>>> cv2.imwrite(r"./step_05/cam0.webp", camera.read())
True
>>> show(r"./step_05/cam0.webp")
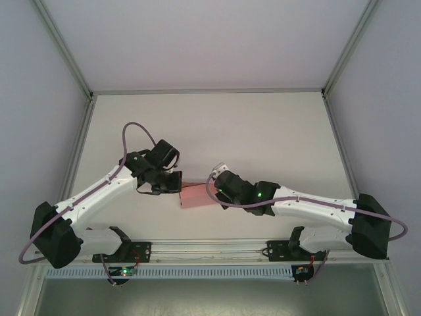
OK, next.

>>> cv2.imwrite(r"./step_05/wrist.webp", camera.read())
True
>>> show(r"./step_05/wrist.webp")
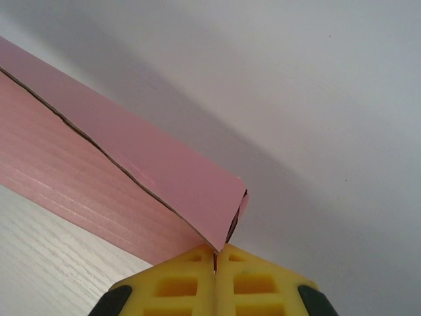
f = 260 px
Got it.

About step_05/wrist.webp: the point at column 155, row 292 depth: 2.6 in.
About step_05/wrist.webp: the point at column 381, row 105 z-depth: 9.2 in.
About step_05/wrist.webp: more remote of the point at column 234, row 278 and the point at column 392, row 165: The point at column 392, row 165.
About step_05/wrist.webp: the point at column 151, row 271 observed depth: 2.8 in.
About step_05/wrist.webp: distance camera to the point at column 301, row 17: 9.8 in.
